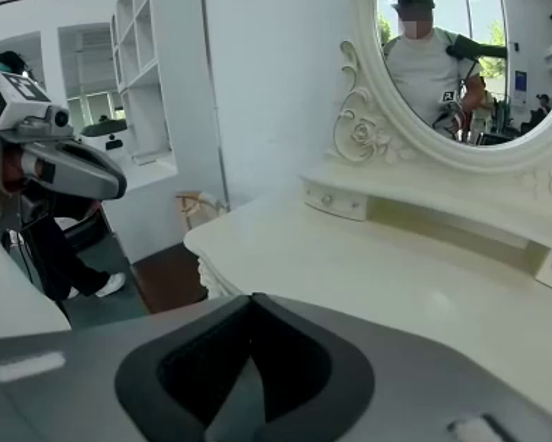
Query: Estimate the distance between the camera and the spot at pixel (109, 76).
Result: 274.0cm
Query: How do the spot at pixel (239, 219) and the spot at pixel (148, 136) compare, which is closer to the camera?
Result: the spot at pixel (239, 219)
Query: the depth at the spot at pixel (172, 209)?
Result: 103.7cm
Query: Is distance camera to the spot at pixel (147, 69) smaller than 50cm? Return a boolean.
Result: false
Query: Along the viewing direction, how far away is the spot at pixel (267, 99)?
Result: 75.4cm
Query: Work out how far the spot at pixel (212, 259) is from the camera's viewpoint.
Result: 43.7cm
